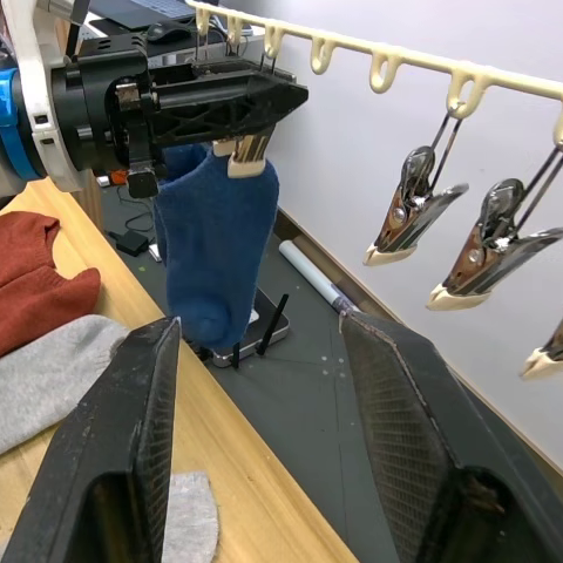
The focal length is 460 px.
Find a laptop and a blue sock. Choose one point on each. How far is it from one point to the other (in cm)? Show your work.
Laptop: pixel (135, 22), depth ≈ 110.4 cm
Blue sock: pixel (214, 217), depth ≈ 35.4 cm
Difference across the image ≈ 60.5 cm
Depth difference = 110.4 - 35.4 = 75.0 cm
Total distance = sqrt(difference across the image^2 + depth difference^2) = sqrt(60.5^2 + 75.0^2) = 96.4 cm
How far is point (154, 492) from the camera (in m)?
0.068
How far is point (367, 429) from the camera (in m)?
0.090
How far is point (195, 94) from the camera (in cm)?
21.5
